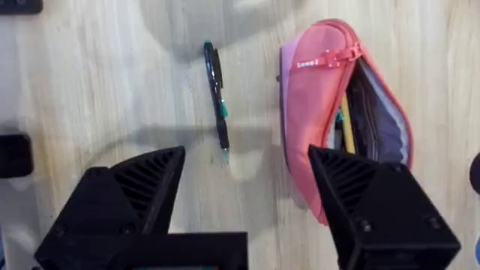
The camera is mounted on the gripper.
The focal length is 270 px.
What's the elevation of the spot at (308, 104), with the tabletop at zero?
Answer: About 0.060m.
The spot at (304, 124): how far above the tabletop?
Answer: About 0.059m.
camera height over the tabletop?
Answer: About 0.341m.
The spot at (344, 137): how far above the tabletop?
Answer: About 0.031m.
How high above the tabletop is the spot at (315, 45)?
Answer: About 0.057m.
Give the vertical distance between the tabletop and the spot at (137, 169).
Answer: About 0.210m.
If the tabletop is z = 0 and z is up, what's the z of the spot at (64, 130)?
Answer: About 0.000m.
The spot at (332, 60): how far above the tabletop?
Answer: About 0.087m.
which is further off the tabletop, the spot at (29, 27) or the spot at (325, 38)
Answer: The spot at (325, 38).
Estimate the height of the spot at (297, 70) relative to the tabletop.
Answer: About 0.045m.
